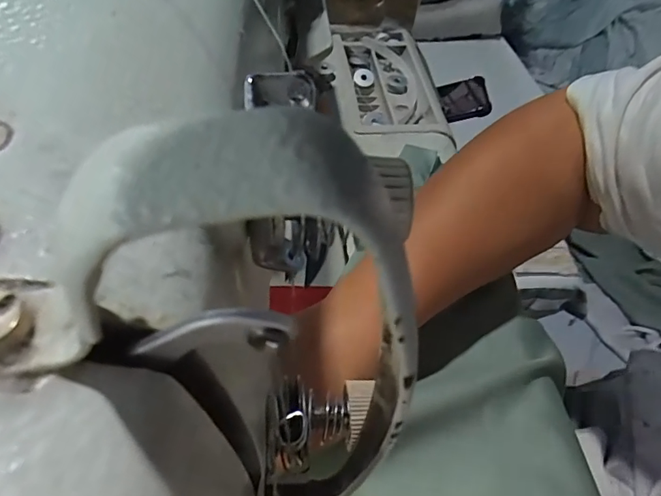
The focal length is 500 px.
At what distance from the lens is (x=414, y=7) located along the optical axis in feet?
1.868

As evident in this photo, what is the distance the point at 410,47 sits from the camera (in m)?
0.550

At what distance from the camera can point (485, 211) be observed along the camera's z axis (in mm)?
262

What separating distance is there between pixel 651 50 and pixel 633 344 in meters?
1.286

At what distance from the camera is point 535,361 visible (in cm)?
29.4

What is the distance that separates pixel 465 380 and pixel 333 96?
29.6cm

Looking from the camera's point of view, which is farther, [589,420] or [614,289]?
[614,289]

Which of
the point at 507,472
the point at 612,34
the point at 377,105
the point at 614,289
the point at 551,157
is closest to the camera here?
the point at 507,472

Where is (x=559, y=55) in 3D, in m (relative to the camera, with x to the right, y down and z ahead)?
(0.945, -0.795, 2.044)

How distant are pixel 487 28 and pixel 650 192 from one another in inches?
55.41

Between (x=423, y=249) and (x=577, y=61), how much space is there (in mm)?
2059

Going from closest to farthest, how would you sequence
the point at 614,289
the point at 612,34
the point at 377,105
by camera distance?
the point at 377,105, the point at 614,289, the point at 612,34

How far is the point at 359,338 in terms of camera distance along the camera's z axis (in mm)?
226

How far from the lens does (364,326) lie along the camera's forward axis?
0.230m

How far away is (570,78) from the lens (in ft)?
6.716

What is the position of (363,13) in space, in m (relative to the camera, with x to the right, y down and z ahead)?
(0.036, -0.258, 0.545)

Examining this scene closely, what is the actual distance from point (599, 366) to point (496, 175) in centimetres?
105.6

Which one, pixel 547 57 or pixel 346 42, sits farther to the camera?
pixel 547 57

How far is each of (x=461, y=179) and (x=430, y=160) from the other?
114 millimetres

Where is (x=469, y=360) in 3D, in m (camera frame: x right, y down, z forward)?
(0.078, 0.063, 0.279)

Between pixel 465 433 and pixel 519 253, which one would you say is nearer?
pixel 465 433

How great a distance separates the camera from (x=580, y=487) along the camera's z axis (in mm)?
257

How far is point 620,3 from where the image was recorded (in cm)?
192.3
